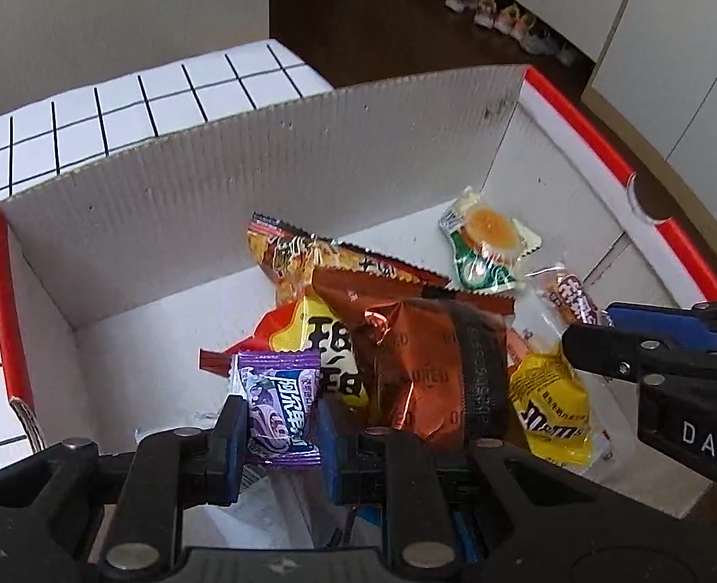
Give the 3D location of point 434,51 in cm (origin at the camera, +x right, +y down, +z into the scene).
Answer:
(31.6, -91.0, 176.6)

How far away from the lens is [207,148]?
198mm

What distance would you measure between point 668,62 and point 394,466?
177.1cm

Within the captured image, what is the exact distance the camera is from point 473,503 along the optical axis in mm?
88

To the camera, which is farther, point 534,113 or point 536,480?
point 534,113

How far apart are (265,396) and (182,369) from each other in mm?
110

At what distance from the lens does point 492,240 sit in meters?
0.28

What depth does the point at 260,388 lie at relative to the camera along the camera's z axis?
0.15 metres

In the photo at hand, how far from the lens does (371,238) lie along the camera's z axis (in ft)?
0.99

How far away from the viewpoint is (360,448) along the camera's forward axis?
0.343 ft

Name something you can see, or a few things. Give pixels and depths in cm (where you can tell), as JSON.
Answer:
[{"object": "big brown bag", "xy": [429, 371], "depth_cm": 15.3}, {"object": "orange noodle pack", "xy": [321, 257]}, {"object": "yellow candy bag", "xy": [553, 411], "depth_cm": 19.8}, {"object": "box", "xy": [220, 162], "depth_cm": 20.8}, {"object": "burger gummy", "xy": [486, 243], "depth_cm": 27.5}, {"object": "purple candy", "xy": [281, 411], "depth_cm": 14.9}]

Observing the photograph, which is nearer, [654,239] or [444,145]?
[654,239]

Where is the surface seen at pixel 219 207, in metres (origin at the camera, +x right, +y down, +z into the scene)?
(-0.065, -0.040, 0.229)

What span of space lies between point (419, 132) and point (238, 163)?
0.10m

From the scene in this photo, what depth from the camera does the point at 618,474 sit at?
0.24 m

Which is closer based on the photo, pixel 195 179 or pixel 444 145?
pixel 195 179

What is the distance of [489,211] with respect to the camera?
0.934 feet

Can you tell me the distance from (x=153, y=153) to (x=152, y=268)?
0.07m
